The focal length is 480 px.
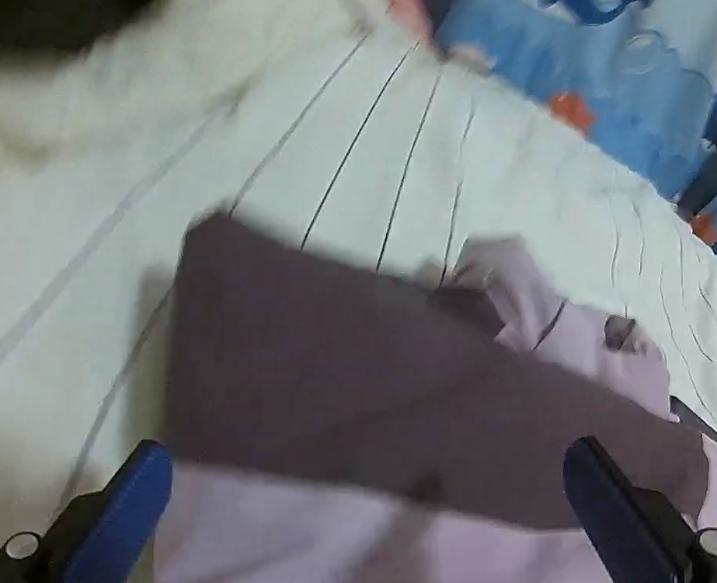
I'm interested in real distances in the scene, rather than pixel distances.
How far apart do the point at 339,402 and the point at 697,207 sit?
3.170ft

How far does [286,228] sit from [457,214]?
16.7cm

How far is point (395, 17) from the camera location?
610 mm

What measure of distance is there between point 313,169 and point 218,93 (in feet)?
0.358

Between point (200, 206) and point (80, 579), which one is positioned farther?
point (200, 206)

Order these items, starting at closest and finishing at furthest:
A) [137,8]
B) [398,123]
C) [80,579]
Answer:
[80,579], [137,8], [398,123]

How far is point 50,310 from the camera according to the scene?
17.5 centimetres

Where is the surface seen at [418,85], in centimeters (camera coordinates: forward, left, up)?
(52.0, -6.9, 24.2)

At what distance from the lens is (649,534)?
0.066 m

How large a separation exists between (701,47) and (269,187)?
0.805 m

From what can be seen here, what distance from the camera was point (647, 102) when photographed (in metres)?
0.681

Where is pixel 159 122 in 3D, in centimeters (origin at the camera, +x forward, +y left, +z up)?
(30.8, 14.3, 12.2)

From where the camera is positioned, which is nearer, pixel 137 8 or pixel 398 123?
pixel 137 8

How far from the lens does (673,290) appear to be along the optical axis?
1.754 feet

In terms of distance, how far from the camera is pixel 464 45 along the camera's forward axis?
65.6 cm

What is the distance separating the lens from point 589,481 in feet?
0.302

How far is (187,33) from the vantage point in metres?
0.358

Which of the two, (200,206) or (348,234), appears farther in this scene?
(348,234)

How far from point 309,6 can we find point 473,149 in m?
0.243

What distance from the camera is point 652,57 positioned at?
630 mm

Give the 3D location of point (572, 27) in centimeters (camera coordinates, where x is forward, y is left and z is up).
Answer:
(62.4, -33.9, 42.5)

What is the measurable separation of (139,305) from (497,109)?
1.778 feet

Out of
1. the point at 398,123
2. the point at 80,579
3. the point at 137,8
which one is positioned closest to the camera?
the point at 80,579
